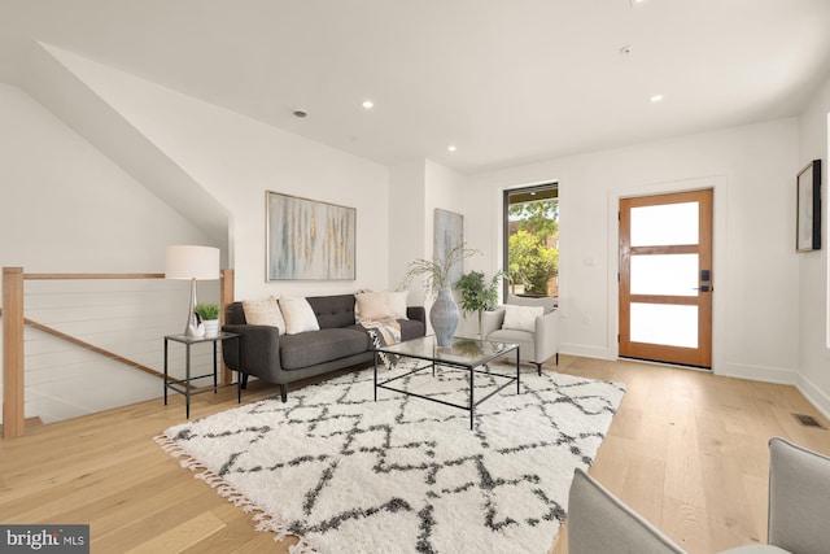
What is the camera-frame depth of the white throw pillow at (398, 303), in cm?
454.3
